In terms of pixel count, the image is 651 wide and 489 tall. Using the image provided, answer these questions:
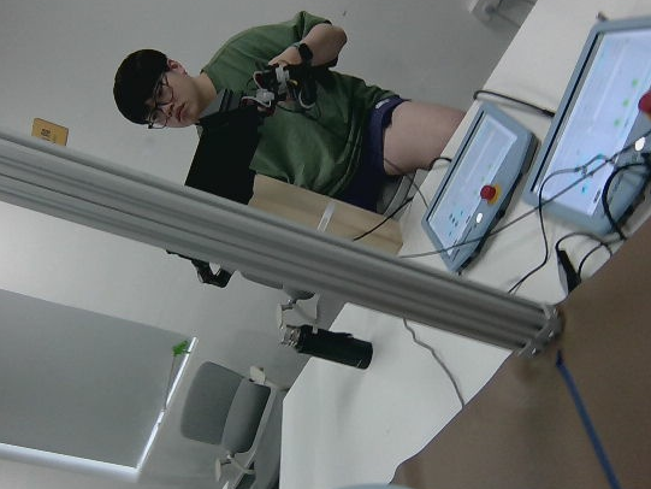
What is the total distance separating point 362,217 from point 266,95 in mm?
402

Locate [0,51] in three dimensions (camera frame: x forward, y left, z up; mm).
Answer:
(2367, 1397, 831)

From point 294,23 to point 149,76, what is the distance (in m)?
0.450

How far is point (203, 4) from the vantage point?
2240mm

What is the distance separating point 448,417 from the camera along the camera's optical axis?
0.998 metres

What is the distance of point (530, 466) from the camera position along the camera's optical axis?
0.641 metres

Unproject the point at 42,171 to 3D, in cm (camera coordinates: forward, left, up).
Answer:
(46.6, 23.8, 6.1)

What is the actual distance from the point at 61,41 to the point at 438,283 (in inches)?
91.41

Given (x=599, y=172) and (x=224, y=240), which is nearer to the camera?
(x=224, y=240)

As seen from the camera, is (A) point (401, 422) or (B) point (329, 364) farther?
(B) point (329, 364)

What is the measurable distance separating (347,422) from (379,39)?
164.4 centimetres

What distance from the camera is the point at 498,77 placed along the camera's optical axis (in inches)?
45.92

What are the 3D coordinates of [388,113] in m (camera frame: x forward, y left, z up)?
(1.509, -0.171, 0.356)

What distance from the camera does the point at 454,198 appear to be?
1.143 m

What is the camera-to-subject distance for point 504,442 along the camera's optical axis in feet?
2.261

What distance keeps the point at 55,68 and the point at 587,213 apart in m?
2.367

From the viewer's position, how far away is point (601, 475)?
55.0 centimetres

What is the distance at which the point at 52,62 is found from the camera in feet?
7.867

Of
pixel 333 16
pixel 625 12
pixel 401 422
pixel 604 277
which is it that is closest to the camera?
pixel 604 277

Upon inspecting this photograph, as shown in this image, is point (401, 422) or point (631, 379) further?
point (401, 422)

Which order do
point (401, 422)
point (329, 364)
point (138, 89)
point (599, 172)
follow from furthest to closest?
point (329, 364)
point (138, 89)
point (401, 422)
point (599, 172)

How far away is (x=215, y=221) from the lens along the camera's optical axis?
52.2 cm

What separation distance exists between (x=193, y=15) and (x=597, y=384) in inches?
85.40
